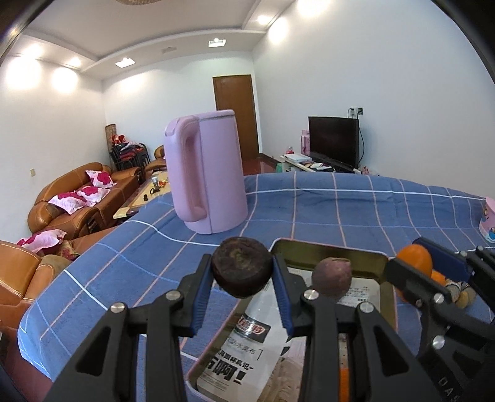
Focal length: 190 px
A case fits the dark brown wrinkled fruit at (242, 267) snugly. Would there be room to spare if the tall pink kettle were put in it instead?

No

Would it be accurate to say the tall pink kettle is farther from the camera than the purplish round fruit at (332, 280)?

Yes

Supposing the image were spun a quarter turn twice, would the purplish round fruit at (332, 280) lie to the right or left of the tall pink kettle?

Left

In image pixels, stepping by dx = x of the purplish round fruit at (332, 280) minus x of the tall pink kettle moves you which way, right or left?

Right

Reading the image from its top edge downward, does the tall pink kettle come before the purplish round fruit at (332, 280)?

Yes

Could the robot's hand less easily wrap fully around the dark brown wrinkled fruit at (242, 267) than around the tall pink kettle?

No

